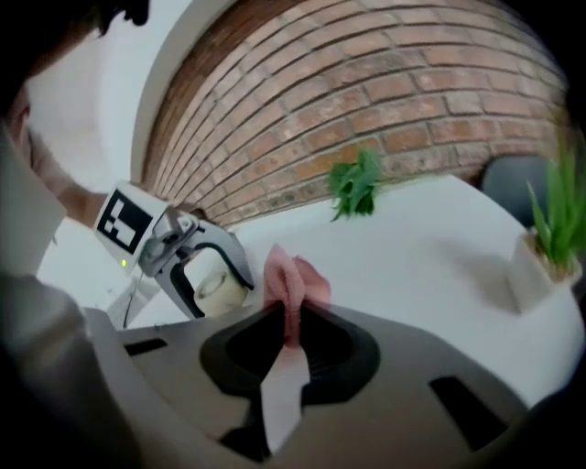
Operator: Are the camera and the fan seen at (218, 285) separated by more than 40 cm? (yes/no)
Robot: no
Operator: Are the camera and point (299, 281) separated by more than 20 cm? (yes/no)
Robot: no
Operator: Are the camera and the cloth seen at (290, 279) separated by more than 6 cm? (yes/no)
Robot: yes
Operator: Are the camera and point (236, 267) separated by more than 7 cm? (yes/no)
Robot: yes
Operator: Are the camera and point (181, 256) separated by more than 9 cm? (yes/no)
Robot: yes
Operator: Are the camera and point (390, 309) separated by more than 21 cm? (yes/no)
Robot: no
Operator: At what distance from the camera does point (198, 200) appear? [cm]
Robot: About 62.5 cm from the camera.
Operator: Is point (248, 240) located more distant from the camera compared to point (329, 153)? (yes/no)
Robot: yes
